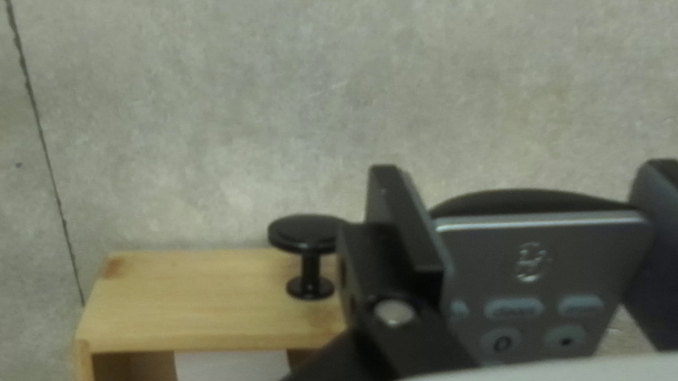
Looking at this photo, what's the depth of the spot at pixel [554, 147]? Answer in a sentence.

Looking through the camera, the spot at pixel [554, 147] is about 0.305 m away.

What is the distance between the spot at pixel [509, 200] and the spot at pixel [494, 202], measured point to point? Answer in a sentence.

The vector from the spot at pixel [509, 200] to the spot at pixel [494, 202] has a length of 0.004 m.

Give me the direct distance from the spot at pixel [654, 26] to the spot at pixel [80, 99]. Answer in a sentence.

The distance of the spot at pixel [654, 26] from the spot at pixel [80, 99] is about 0.216 m.

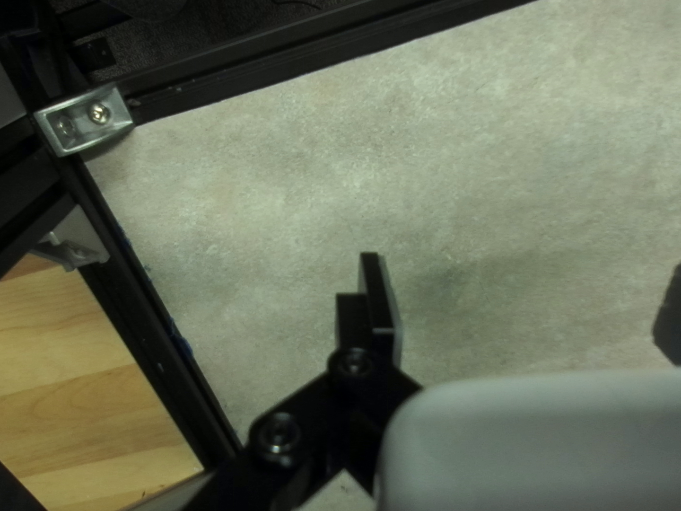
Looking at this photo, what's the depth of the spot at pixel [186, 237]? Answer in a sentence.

Looking through the camera, the spot at pixel [186, 237] is about 0.247 m away.

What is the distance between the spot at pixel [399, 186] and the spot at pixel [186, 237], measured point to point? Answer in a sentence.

The vector from the spot at pixel [399, 186] to the spot at pixel [186, 237] has a length of 0.108 m.

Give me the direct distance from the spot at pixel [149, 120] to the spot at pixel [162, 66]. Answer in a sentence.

The distance of the spot at pixel [149, 120] from the spot at pixel [162, 66] is about 0.024 m.

